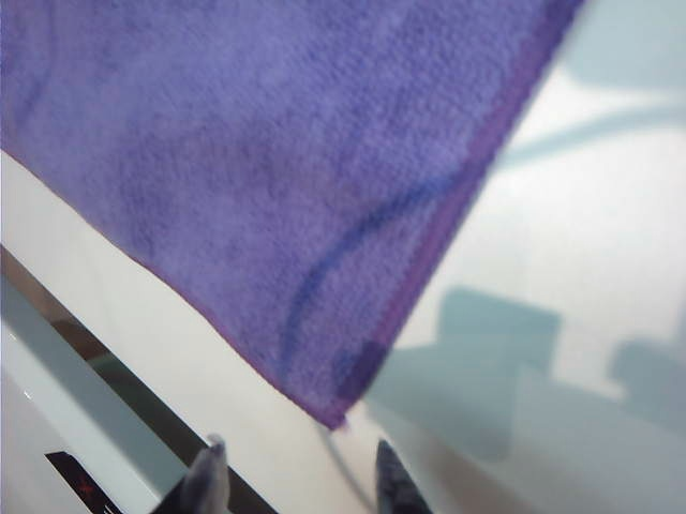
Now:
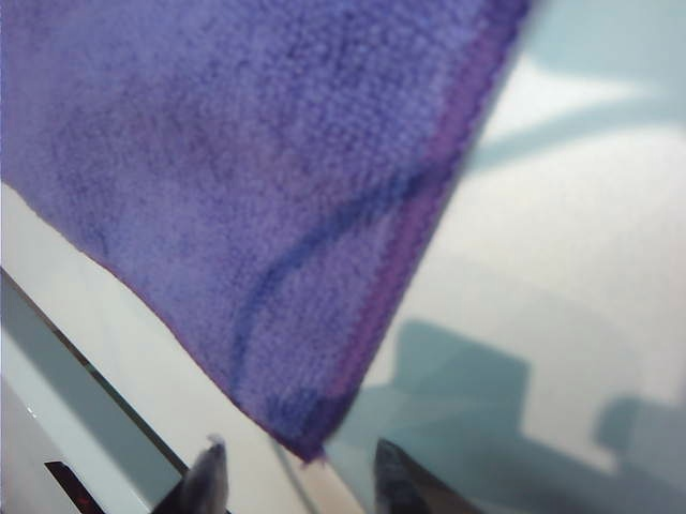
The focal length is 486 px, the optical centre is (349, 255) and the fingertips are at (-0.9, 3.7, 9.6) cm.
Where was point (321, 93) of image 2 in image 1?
[375, 140]
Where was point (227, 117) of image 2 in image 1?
[295, 152]
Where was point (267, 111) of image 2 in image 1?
[331, 151]
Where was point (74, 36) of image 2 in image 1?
[148, 75]
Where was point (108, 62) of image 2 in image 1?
[189, 102]
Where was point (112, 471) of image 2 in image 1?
[118, 459]
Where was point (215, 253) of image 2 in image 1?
[262, 256]
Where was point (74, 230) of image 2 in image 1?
[125, 235]
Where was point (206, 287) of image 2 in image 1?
[251, 284]
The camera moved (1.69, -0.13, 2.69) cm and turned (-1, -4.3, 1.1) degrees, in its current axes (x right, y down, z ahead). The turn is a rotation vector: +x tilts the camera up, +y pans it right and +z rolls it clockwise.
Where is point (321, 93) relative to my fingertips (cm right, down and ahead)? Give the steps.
Same point in image 1: (375, 140)
Lens distortion: small
With the camera's turn undone = (375, 140) rotated by (1, 4.3, -1.1) degrees = (410, 129)
Disparity in x = 410 - 321 = 89 px
Pixels from centre = 410 - 349 = 61 px
Depth = (focal length × move right - pixels from centre × move ahead) / disparity = (486 × 1.69 - 61 × 2.69) / 89 = (821.34 - 164.09) / 89 = 657.25 / 89 = 7.4 cm
Right of the camera = (x - centre x) × depth / focal length = (321 - 349) × 7.4 / 486 = -0.4 cm
Down from the camera = (y - centre y) × depth / focal length = (93 - 255) × 7.4 / 486 = -2.5 cm
From the fingertips = (right, down, depth) - fingertips = (-0.4, -2.5, 7.4) - (-0.9, 3.7, 9.6) = (0.5, -6.2, -2.2) cm
Between the fingers? no
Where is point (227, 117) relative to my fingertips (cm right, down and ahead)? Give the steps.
Same point in image 1: (295, 152)
Lens distortion: small
With the camera's turn undone = (295, 152) rotated by (1, 4.3, -1.1) degrees = (330, 144)
Disparity in x = 330 - 227 = 103 px
Pixels from centre = 330 - 349 = -19 px
Depth = (focal length × move right - pixels from centre × move ahead) / disparity = (486 × 1.69 - (-19) × 2.69) / 103 = (821.34 - (-51.11)) / 103 = 872.45 / 103 = 8.5 cm
Right of the camera = (x - centre x) × depth / focal length = (227 - 349) × 8.5 / 486 = -2.1 cm
Down from the camera = (y - centre y) × depth / focal length = (117 - 255) × 8.5 / 486 = -2.4 cm
From the fingertips = (right, down, depth) - fingertips = (-2.1, -2.4, 8.5) - (-0.9, 3.7, 9.6) = (-1.2, -6.1, -1.1) cm
Between the fingers? no
